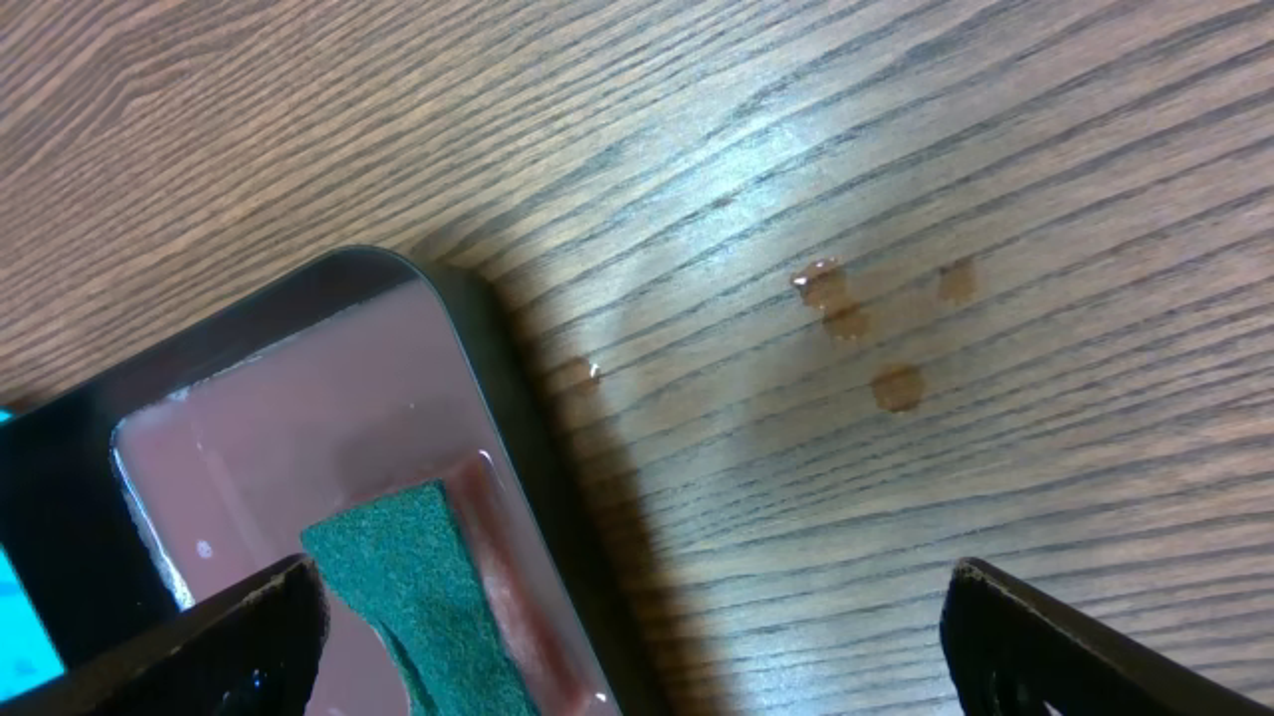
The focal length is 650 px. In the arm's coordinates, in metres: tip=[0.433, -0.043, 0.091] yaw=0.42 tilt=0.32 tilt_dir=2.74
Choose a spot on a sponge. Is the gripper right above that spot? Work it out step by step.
Sponge: pixel (409, 579)
Where the gripper would land: (706, 412)
Gap right in the image ~ -0.083 m
Gap up in the image ~ -0.051 m
Image right, in the arm's axes = (cos(yaw), sin(yaw)) = (cos(0.42), sin(0.42)) = (0.913, 0.408)
Image up, in the arm's axes = (-sin(yaw), cos(yaw)) = (-0.408, 0.913)
Move = gap right * image right + gap up * image up = -0.083 * (0.913, 0.408) + (-0.051) * (-0.408, 0.913) = (-0.055, -0.080) m
Target = tip + move = (0.433, -0.043) + (-0.055, -0.080) = (0.378, -0.123) m
Distance to move = sqrt((-0.055)**2 + (-0.080)**2) = 0.097 m
Lined up (within 0.02 m)? 0.097 >= 0.02, so no
